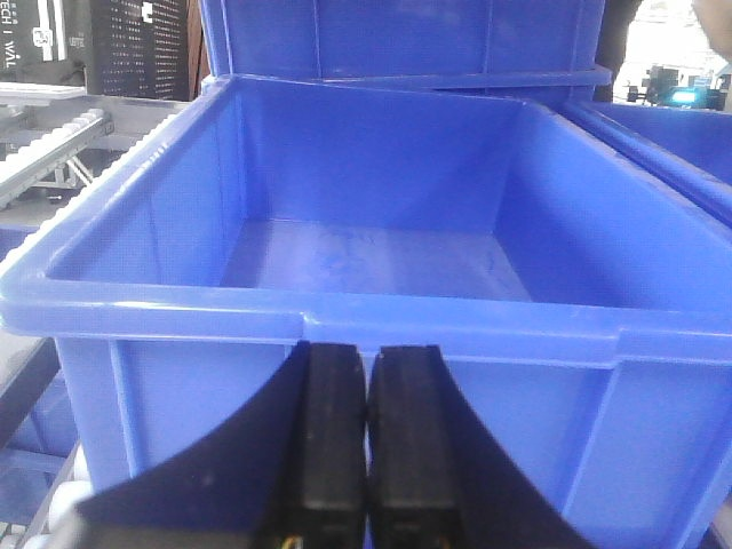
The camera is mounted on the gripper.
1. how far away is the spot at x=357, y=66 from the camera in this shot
About 64.7 centimetres.
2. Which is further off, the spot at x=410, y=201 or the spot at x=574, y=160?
The spot at x=410, y=201.
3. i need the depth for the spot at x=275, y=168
About 65.9 centimetres.
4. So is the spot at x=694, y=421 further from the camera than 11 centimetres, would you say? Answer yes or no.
Yes.
